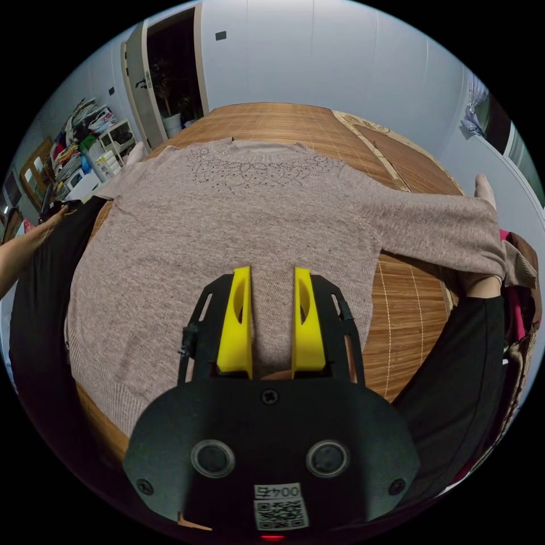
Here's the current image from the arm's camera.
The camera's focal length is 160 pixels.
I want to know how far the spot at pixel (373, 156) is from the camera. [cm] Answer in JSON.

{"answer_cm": 36.5}

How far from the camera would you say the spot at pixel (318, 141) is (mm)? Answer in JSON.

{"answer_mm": 378}

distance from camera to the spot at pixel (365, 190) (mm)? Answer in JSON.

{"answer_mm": 257}

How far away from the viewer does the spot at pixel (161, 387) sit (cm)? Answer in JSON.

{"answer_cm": 12.9}

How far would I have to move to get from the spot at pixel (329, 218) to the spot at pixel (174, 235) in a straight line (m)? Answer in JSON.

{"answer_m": 0.244}

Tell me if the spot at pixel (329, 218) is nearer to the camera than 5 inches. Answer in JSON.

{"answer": false}

